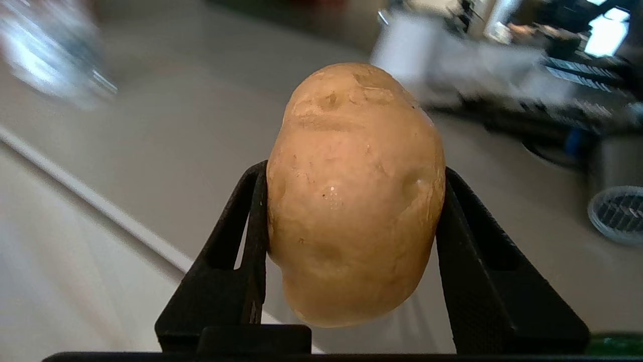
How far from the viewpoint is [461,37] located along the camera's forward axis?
41.5 cm

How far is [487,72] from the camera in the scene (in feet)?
1.311

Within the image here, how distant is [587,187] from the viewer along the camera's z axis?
28.3cm

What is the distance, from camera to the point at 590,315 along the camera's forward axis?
18.6 cm

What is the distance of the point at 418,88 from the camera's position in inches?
15.70

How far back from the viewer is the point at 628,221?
227mm
